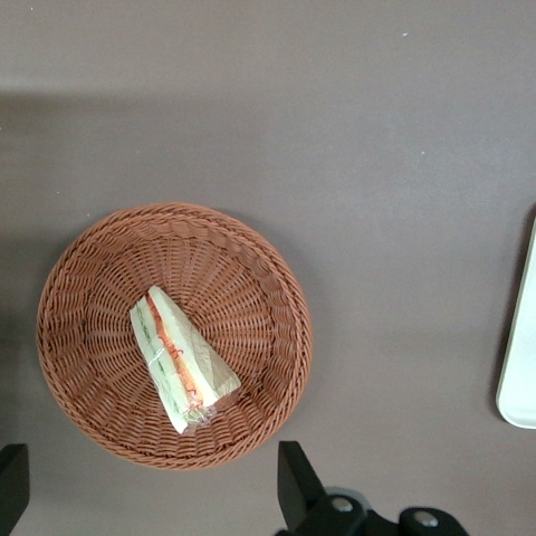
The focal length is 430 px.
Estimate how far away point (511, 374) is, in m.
0.484
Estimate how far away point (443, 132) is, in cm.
45.1
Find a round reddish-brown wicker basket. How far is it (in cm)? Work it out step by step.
Position in the image: (236, 287)
Edges: (38, 336), (310, 336)
Span in pixels = 310 - 38 = 272 px
True span ~ 28.5 cm
Depth = focal length * true span / span in pixels = 430 * 28.5 / 272 = 45.1 cm
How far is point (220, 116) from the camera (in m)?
0.464
